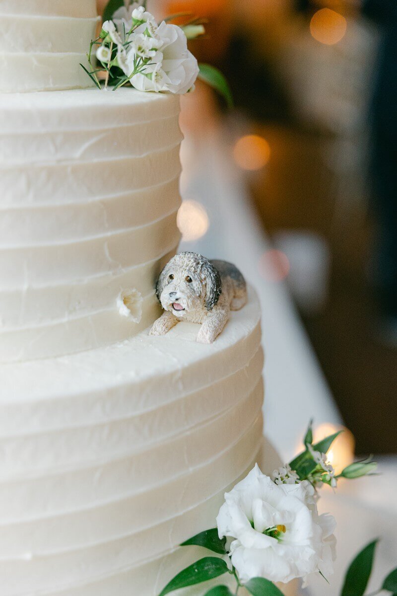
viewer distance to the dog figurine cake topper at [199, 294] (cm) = 44.9
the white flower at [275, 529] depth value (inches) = 16.9
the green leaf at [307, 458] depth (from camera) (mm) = 518
